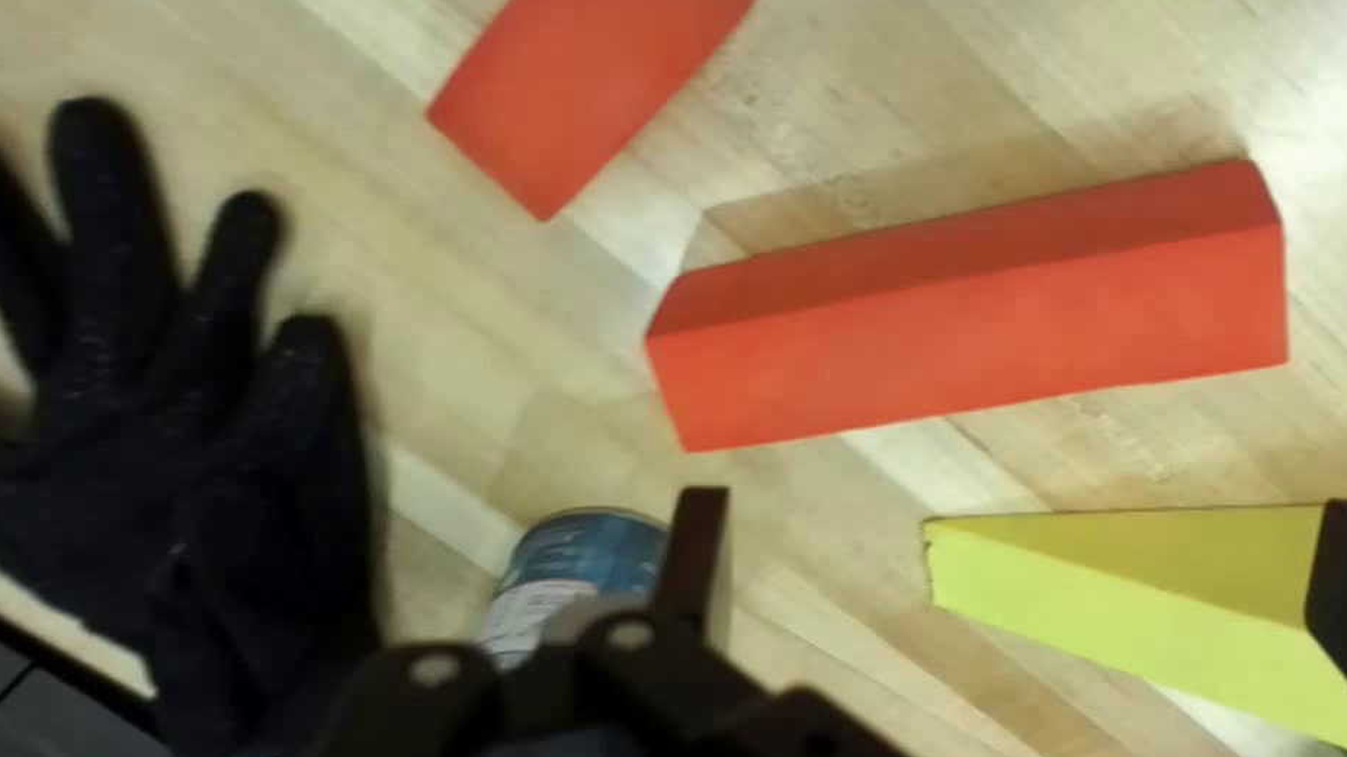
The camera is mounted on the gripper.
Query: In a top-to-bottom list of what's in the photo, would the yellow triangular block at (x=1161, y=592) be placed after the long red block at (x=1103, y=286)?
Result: Yes
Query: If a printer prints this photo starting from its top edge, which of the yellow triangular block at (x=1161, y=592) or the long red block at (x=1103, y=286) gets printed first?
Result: The long red block
